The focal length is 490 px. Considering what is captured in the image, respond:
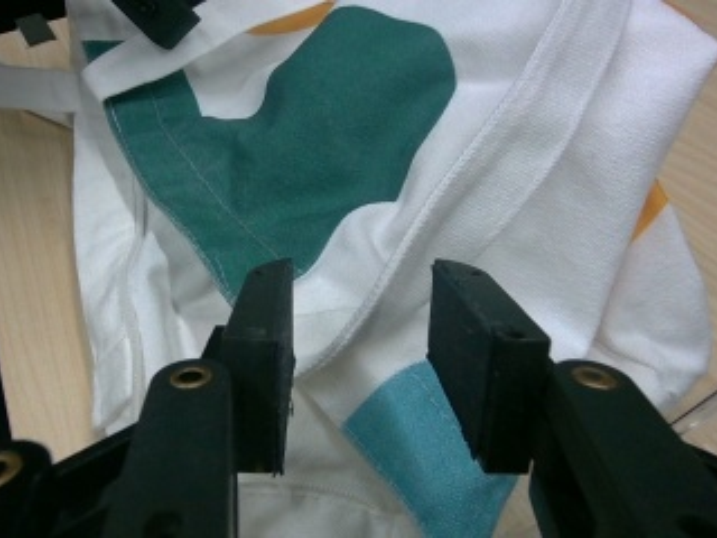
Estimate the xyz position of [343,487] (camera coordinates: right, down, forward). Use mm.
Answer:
(-5, 73, 163)

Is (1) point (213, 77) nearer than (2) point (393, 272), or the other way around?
(2) point (393, 272)

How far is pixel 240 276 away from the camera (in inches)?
6.39

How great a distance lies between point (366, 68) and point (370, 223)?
0.064 metres

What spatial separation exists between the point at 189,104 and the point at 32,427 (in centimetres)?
15.8

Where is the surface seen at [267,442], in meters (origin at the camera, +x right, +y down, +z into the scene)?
(-0.014, 0.026, 0.073)

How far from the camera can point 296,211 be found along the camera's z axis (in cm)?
18.6

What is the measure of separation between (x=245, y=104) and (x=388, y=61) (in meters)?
0.079

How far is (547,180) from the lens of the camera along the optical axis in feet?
0.511

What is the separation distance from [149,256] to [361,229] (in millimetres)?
90

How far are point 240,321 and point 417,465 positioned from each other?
0.231ft

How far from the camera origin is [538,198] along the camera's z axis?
0.157 meters

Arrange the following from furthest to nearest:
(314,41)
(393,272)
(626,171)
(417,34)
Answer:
1. (314,41)
2. (417,34)
3. (626,171)
4. (393,272)

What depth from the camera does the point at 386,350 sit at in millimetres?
132

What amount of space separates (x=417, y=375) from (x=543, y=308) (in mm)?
56

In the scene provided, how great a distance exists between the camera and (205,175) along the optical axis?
0.206m

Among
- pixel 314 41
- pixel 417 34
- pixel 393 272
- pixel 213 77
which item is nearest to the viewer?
pixel 393 272

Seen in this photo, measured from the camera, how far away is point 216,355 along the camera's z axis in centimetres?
7.8

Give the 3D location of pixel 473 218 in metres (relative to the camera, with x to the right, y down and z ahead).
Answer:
(0.031, -0.014, 0.135)

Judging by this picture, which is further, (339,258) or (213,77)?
(213,77)

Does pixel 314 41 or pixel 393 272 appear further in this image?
pixel 314 41

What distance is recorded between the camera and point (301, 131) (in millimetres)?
187

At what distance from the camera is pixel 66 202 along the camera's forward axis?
0.255 m
